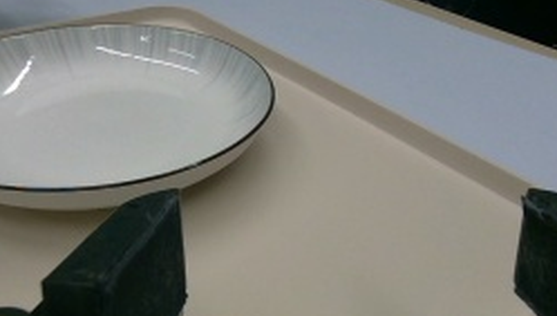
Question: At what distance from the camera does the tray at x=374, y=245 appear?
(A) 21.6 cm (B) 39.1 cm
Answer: (A) 21.6 cm

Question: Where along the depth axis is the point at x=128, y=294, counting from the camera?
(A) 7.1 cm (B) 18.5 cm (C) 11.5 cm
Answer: (A) 7.1 cm

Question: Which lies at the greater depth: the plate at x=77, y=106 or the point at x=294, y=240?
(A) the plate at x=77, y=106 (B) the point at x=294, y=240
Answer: (A) the plate at x=77, y=106

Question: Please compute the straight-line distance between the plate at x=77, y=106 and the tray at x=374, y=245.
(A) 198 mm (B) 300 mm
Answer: (A) 198 mm

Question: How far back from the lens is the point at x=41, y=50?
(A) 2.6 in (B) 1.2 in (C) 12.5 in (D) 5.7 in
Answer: (C) 12.5 in

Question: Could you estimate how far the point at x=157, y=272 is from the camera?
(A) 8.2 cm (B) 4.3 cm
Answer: (A) 8.2 cm

